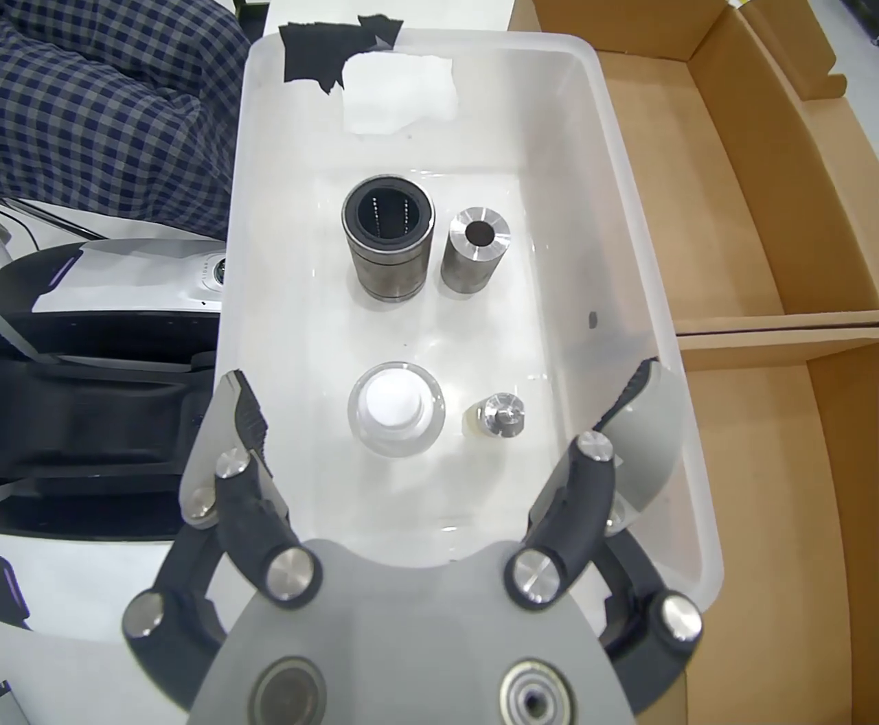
**Question:** What depth does the camera see the white paper label at (x=397, y=92) at? (in centimetres) Format: JSON
**Answer:** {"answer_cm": 20.3}

**Question:** What depth does the camera see the smaller steel bushing at (x=475, y=252) at? (in centimetres) Format: JSON
**Answer:** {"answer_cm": 19.8}

**Question:** What depth does the camera see the little silver stud at (x=503, y=415) at? (in centimetres) Format: JSON
**Answer:** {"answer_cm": 17.7}

**Question:** Measure the width of the smaller steel bushing at (x=475, y=252) from the image. (in centimetres) Format: JSON
**Answer:** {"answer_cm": 3.5}

**Question:** How big is the smaller steel bushing at (x=475, y=252) along its longest side? (in centimetres) Format: JSON
**Answer:** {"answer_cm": 6.0}

